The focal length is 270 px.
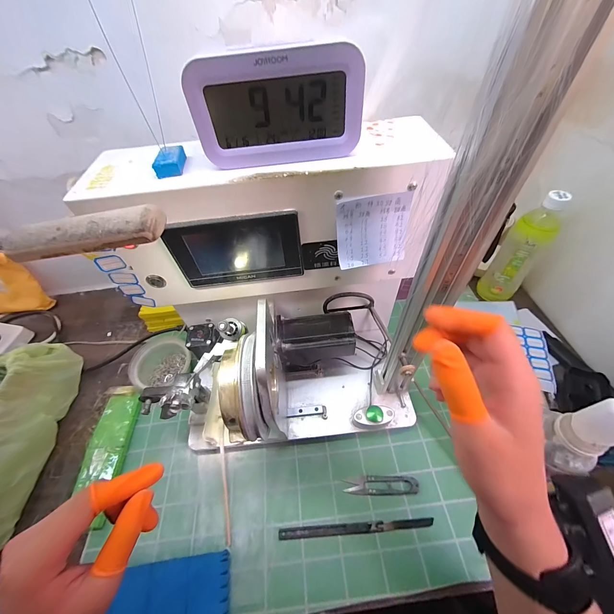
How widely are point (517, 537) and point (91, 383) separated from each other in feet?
2.052

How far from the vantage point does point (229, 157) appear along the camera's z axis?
0.240 meters

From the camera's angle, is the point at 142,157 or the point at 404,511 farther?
the point at 404,511

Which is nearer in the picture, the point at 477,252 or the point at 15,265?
the point at 477,252

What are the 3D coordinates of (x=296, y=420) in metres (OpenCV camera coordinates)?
(-0.016, 0.174, 0.417)

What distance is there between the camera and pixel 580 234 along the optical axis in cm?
45.3

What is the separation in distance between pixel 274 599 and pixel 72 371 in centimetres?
47.4

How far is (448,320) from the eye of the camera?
21.0 cm

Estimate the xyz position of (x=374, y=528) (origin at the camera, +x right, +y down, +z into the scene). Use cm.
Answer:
(8.6, 28.2, 34.5)

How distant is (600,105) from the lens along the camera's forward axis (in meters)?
0.393

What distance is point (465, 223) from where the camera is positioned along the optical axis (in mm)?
186

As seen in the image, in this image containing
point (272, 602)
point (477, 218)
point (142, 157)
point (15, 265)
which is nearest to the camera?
point (477, 218)

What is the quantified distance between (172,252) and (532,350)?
57.0 centimetres

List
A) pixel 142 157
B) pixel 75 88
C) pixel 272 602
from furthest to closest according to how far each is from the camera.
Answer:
1. pixel 75 88
2. pixel 272 602
3. pixel 142 157

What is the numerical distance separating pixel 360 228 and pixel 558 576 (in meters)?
0.303

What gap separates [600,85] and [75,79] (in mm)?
737

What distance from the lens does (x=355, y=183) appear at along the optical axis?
24.6 cm

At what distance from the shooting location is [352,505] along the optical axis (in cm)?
36.4

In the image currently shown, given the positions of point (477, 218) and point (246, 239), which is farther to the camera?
point (246, 239)

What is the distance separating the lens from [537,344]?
46.6 centimetres

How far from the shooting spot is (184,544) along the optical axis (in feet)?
1.154

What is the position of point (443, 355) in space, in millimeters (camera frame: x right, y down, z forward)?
(87, 31, 172)

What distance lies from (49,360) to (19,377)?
43mm
